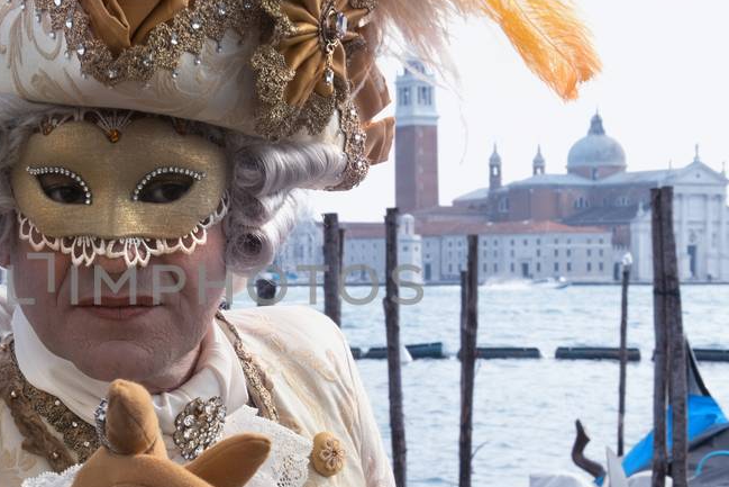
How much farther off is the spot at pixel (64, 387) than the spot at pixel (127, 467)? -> 0.27m.
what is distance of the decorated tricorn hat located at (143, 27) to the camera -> 1.37m.
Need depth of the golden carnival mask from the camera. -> 1.40m.
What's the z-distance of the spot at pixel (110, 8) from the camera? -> 1.36m.
